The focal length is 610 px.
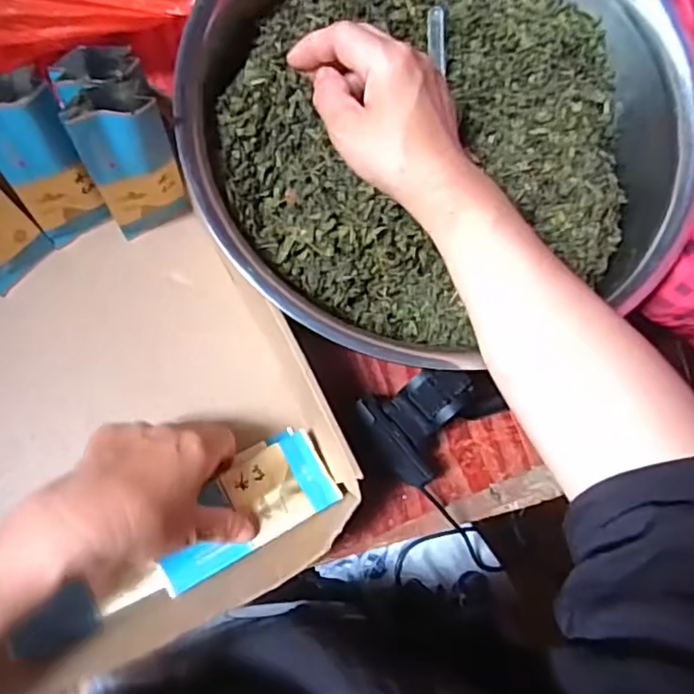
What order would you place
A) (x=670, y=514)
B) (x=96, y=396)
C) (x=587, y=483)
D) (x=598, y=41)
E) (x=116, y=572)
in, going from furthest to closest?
1. (x=598, y=41)
2. (x=96, y=396)
3. (x=116, y=572)
4. (x=587, y=483)
5. (x=670, y=514)

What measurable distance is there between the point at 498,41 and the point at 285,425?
31.4 cm

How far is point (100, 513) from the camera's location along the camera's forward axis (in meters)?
0.30

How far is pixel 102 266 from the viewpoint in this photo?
0.46 metres

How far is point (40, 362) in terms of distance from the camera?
17.00 inches

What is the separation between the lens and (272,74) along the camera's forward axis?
0.41 metres

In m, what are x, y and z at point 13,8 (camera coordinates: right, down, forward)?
(-0.222, -0.223, 0.402)

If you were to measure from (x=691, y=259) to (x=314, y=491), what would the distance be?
0.915 ft

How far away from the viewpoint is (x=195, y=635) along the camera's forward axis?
444 millimetres

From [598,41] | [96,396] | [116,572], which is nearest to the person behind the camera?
[116,572]

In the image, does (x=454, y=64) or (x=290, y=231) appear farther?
(x=454, y=64)

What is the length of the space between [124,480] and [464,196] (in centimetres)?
24.3

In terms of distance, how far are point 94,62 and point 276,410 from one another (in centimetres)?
25.1

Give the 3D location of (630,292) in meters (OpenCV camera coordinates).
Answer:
(0.174, -0.032, 0.407)

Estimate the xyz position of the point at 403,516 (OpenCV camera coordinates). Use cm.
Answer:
(4.0, 12.5, 45.0)

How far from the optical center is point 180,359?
442mm

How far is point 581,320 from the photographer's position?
1.094 ft

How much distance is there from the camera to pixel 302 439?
428mm

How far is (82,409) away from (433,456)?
10.21 inches

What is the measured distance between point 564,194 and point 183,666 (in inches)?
16.53

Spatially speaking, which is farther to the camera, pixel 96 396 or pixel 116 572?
pixel 96 396

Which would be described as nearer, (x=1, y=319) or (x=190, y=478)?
(x=190, y=478)

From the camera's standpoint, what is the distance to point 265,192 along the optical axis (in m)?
0.41
